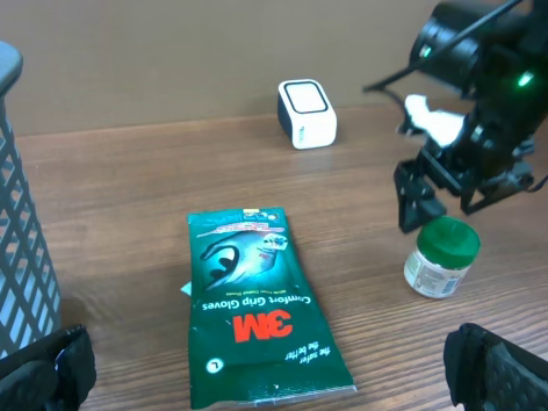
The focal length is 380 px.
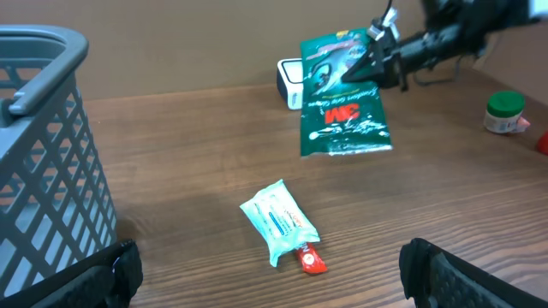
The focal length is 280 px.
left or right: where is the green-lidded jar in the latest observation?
right
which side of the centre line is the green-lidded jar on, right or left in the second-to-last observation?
right
